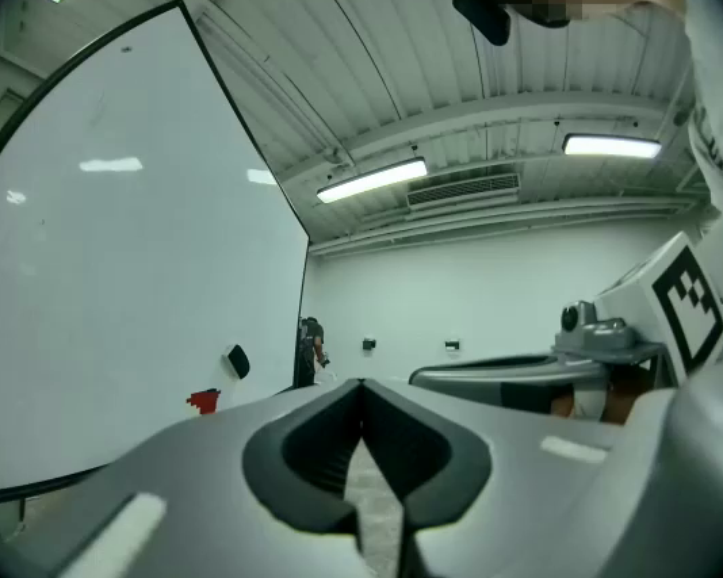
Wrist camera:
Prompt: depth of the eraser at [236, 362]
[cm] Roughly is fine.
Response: about 51 cm

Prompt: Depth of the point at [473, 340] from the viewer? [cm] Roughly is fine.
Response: about 221 cm

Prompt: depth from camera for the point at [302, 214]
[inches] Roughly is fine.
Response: about 110 in

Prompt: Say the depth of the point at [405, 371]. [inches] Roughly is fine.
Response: about 97 in

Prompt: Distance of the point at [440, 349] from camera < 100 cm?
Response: no

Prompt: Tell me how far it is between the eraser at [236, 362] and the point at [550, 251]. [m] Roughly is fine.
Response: about 3.15 m

